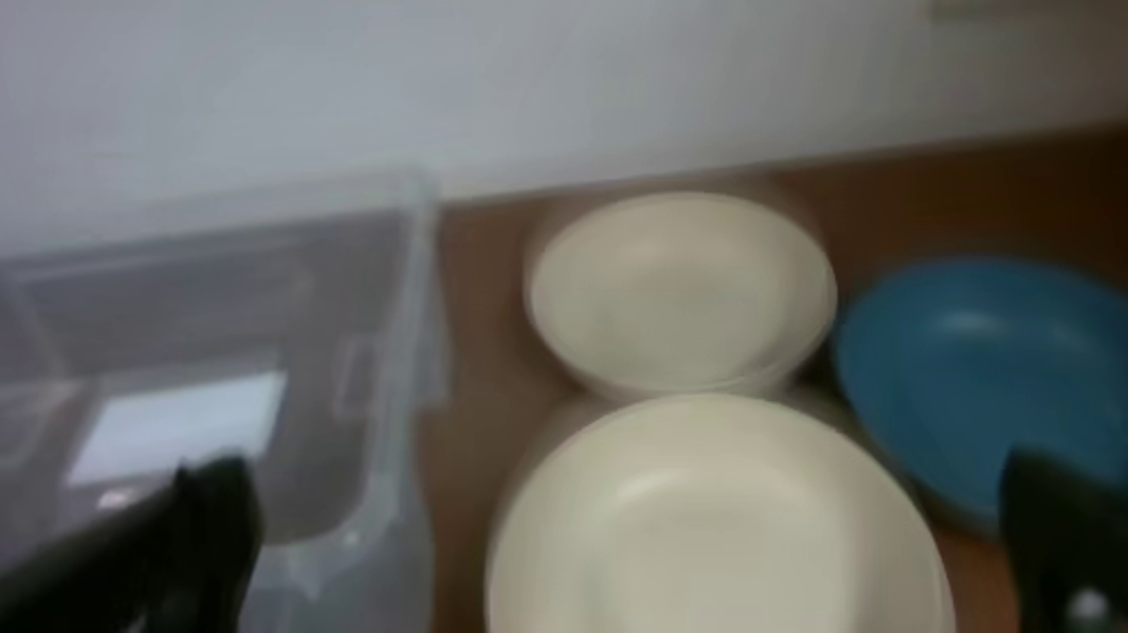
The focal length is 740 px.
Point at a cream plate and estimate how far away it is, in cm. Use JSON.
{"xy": [704, 520], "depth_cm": 39.3}
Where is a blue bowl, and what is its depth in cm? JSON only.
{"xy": [997, 357], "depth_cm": 45.9}
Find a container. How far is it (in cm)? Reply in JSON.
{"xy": [232, 327], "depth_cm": 52.4}
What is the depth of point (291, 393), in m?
0.49
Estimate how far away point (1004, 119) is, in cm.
67.2
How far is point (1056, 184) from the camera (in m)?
0.60
